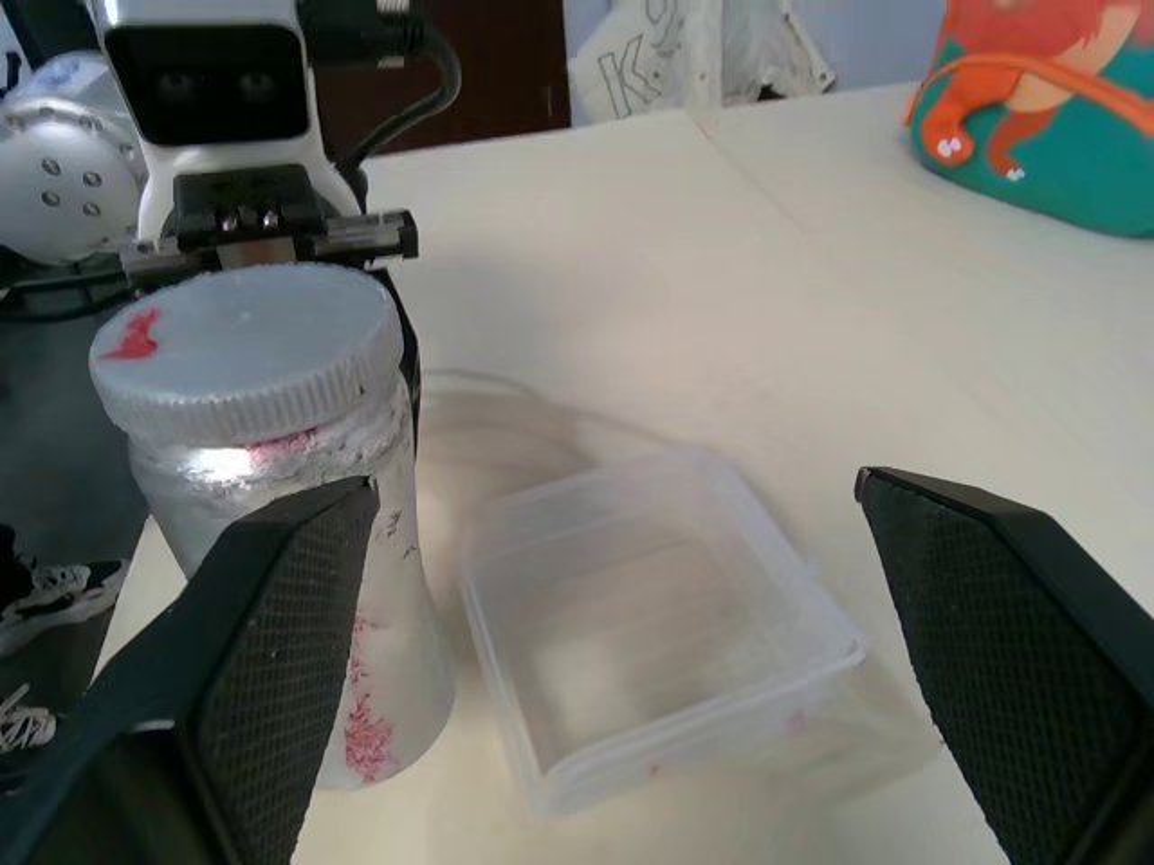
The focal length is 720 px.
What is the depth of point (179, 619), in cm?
6.3
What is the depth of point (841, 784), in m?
0.211
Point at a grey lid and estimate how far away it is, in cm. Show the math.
Location: (249, 355)
Endpoints: (94, 381), (400, 330)
Apparent span = √((400 - 94)² + (381 - 330)²) = 310 px
True span ≈ 4.9 cm
Depth = focal length × true span / apparent span = 720 × 4.9 / 310 = 11.4 cm
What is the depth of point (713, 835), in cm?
20.3
